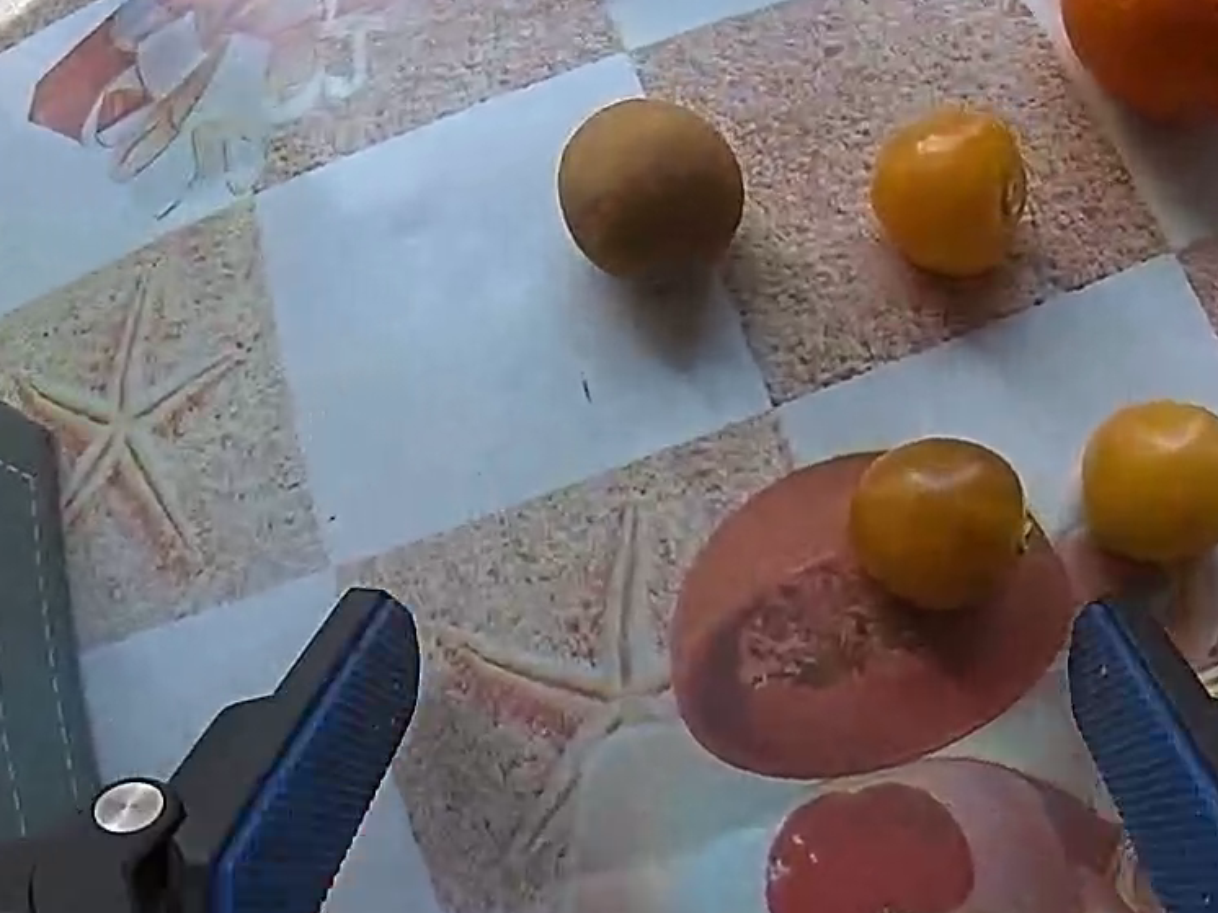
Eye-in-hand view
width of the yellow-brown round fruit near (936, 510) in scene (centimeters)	2.1
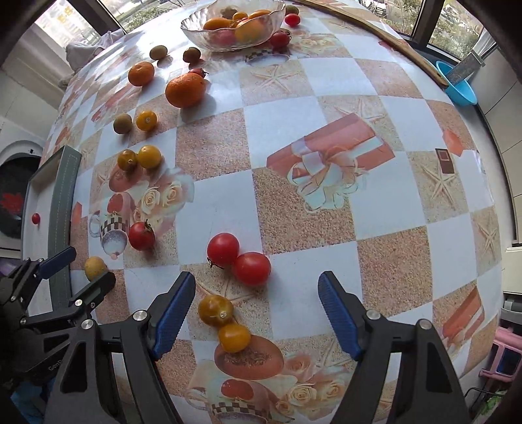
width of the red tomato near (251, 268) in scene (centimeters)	2.2
